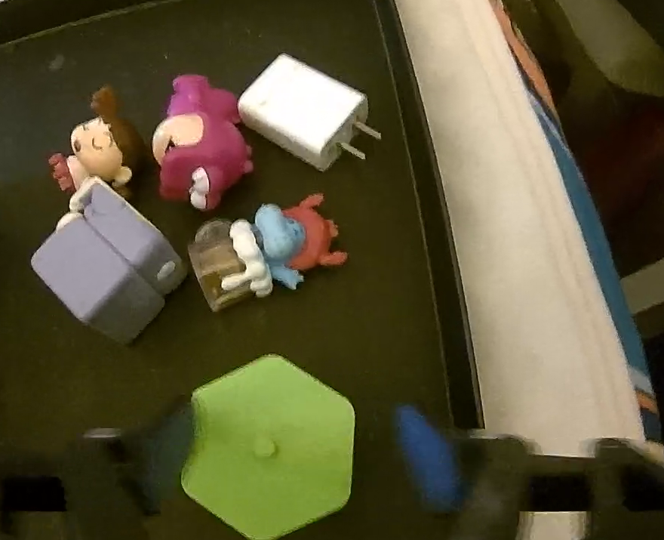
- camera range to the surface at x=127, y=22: 0.286 m
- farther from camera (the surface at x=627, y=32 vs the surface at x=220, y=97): the surface at x=627, y=32
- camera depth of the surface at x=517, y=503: 0.072 m
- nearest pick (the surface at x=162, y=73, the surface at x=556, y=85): the surface at x=162, y=73
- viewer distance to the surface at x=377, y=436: 0.203 m
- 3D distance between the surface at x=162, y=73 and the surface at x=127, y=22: 0.053 m
